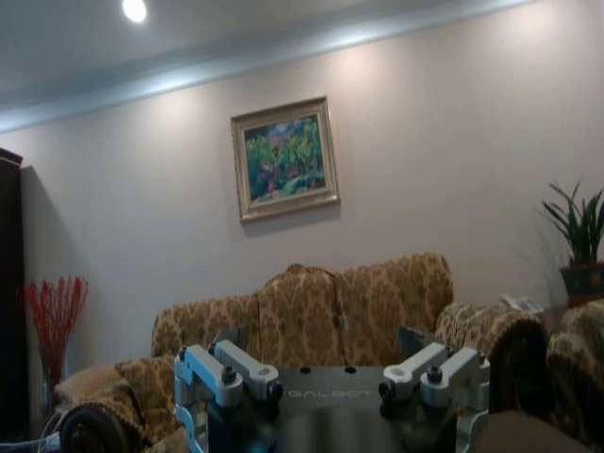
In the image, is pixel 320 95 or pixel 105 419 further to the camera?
pixel 320 95

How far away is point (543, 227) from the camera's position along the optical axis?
7.383ft

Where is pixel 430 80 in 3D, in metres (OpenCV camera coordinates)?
(0.991, -0.892, 2.409)

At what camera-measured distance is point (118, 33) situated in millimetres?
2250

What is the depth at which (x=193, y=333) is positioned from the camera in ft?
6.59

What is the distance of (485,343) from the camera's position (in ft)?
4.38

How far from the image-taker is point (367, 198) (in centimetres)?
235.0

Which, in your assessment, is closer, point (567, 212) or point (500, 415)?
point (500, 415)

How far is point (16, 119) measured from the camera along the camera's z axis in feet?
8.59

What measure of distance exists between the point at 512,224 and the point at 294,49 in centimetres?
196.1

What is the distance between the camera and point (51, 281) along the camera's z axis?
243.0cm

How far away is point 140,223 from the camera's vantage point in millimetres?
2439

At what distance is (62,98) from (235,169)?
1591 millimetres

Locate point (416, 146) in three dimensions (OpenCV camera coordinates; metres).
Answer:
(0.861, -0.492, 2.363)

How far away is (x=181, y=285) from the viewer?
7.741ft

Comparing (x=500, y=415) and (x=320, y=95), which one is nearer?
(x=500, y=415)

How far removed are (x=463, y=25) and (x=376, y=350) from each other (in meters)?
2.05

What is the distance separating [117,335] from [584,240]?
10.934 ft

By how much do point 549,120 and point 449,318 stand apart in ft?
5.10

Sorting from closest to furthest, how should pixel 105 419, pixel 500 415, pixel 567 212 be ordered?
1. pixel 500 415
2. pixel 105 419
3. pixel 567 212

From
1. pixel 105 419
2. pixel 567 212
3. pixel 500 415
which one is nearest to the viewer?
pixel 500 415

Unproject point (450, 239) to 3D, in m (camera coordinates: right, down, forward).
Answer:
(1.083, 0.040, 2.278)

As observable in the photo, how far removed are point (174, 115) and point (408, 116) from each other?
1.88 m
